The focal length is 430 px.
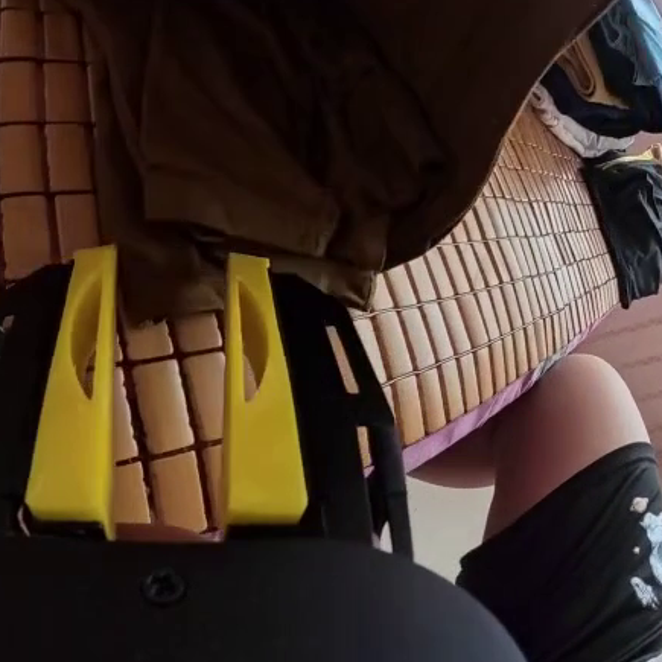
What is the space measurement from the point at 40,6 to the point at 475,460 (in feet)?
1.886

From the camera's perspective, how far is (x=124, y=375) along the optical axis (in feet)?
0.519

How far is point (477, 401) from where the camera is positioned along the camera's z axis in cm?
31.1

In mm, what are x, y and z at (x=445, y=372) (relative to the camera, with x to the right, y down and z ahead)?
(76, 28, 289)

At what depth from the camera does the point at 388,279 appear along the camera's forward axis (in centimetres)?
27.1

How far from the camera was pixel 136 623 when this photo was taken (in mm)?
44

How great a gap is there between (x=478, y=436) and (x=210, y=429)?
15.29 inches

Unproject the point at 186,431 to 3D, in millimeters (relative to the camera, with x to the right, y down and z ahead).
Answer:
(-58, 43, 172)

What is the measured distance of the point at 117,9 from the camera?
0.164 metres

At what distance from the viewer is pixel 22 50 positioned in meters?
0.141

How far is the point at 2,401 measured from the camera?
0.209 feet

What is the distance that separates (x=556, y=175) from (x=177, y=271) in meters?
0.592

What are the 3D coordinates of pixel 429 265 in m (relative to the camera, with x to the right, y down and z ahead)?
(0.070, -0.043, 0.303)

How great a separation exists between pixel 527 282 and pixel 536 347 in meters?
0.061

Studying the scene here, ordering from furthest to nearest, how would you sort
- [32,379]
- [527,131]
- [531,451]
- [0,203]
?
1. [527,131]
2. [531,451]
3. [0,203]
4. [32,379]

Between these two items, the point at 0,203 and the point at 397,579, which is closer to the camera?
the point at 397,579

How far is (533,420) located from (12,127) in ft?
1.623

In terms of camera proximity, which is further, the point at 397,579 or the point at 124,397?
the point at 124,397

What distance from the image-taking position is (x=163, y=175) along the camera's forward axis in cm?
16.6

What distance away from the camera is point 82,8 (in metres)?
0.158

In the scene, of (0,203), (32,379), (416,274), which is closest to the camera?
(32,379)

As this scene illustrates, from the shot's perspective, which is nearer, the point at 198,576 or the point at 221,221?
the point at 198,576

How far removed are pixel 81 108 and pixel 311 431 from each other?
183mm
